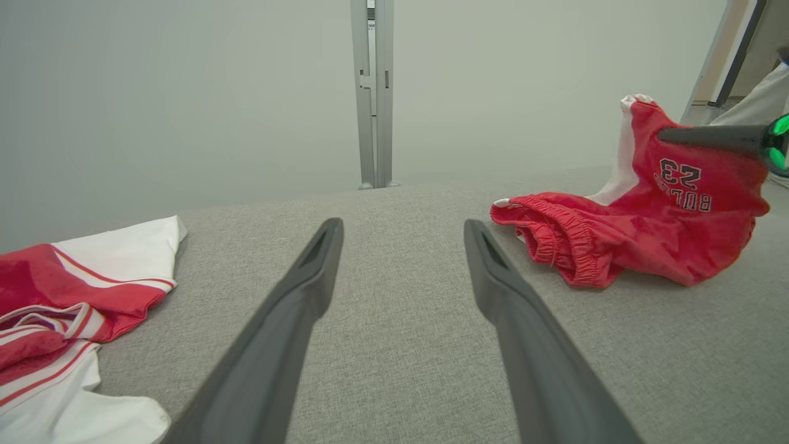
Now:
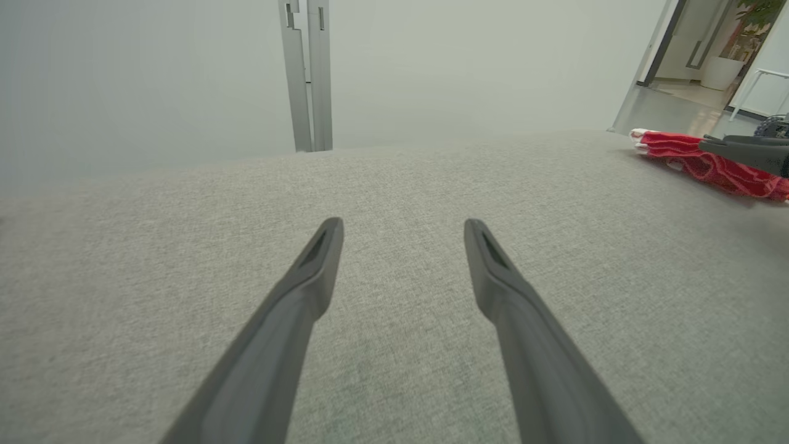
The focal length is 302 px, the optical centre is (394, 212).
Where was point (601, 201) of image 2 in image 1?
hidden
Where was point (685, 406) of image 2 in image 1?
[636, 375]
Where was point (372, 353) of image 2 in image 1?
[425, 322]
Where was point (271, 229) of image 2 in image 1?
[359, 246]
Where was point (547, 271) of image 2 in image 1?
[550, 283]
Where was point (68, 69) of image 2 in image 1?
[202, 125]
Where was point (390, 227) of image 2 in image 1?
[438, 248]
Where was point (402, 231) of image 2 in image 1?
[446, 251]
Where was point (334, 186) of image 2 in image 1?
[398, 217]
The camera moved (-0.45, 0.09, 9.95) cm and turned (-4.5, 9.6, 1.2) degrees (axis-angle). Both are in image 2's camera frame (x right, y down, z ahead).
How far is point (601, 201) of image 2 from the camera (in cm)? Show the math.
Same point in image 1: hidden, so can't triangulate
Depth by eye ≈ 27.8 cm
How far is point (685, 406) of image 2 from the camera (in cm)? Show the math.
Same point in image 1: (636, 375)
Lens distortion: too large to triangulate
Depth by eye ≈ 13.3 cm
